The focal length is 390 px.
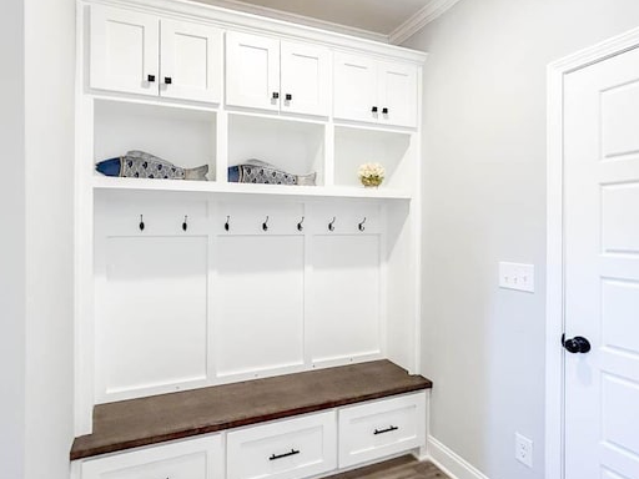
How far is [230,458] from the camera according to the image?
1961 millimetres

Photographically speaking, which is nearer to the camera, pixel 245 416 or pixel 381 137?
pixel 245 416

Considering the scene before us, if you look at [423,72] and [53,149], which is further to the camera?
[423,72]

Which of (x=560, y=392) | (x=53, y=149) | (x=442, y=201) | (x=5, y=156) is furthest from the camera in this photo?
(x=442, y=201)

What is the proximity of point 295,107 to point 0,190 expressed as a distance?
1497mm

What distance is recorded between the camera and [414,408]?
2394mm

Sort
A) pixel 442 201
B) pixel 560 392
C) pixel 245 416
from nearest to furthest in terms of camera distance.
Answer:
pixel 560 392
pixel 245 416
pixel 442 201

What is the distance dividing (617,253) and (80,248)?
2.24 meters

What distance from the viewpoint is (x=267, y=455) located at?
6.71ft

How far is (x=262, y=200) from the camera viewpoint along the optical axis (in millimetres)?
2450

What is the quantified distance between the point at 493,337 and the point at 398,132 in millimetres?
1346

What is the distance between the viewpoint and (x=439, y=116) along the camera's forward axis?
2365 mm

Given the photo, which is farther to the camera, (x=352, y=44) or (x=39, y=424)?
(x=352, y=44)

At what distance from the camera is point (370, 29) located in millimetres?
2746

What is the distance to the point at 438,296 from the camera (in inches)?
93.2

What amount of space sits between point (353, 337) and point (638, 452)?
5.29ft

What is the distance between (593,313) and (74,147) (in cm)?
230

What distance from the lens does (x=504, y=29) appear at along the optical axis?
76.0 inches

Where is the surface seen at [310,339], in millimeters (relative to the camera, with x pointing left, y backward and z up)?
(60, -2585, -665)

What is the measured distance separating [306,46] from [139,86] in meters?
0.91

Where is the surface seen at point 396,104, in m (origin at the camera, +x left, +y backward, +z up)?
(-0.48, -2.45, 0.85)

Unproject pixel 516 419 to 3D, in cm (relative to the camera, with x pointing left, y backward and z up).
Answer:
(-95, -187, -87)

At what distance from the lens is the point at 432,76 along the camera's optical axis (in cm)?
243
